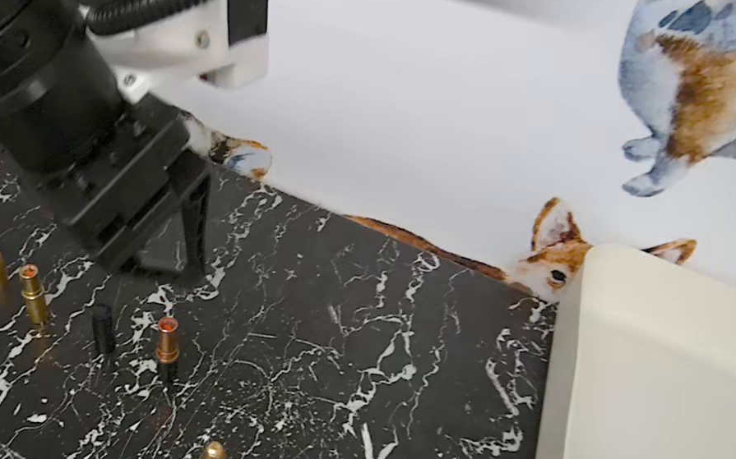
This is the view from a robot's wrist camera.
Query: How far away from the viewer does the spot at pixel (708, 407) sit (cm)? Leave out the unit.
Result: 61.3
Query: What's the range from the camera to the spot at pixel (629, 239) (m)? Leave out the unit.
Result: 0.658
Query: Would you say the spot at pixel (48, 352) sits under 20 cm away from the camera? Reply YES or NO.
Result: NO
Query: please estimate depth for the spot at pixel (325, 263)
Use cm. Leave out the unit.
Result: 63.2
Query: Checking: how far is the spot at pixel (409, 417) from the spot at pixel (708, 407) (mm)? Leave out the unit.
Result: 306
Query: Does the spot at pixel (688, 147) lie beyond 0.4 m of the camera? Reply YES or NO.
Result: YES
